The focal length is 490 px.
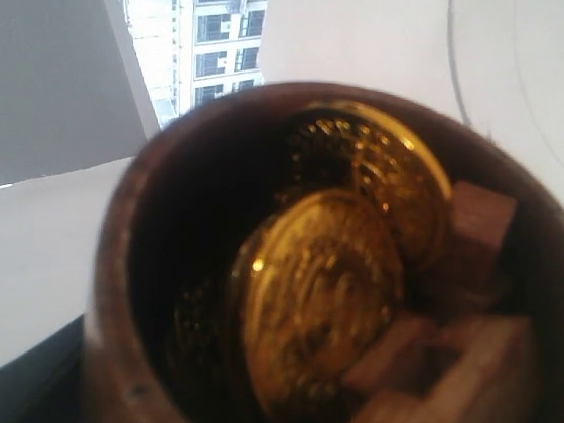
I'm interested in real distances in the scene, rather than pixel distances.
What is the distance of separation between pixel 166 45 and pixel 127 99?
2.043 metres

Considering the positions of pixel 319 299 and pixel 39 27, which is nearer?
pixel 319 299

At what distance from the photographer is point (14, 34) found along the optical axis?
3.469 ft

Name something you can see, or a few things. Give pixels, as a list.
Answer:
- wooden cup (120, 267)

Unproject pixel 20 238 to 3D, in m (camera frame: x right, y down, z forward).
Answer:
(-0.284, 0.028, 0.551)

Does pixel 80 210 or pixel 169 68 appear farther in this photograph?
pixel 169 68

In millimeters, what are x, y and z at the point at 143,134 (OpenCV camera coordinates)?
(-280, -156, 1002)

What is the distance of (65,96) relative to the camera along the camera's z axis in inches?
39.71

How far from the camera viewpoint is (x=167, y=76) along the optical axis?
3040 millimetres

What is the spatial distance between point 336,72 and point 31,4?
3.147ft

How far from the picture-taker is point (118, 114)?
1011 millimetres

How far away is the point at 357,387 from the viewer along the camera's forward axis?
76mm

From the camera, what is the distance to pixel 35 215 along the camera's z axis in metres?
0.565

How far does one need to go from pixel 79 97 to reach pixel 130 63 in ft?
0.459

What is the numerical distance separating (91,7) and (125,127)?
1.171 ft

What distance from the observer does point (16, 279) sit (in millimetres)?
531

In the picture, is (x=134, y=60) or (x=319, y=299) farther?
(x=134, y=60)

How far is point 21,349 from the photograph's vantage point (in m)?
0.499
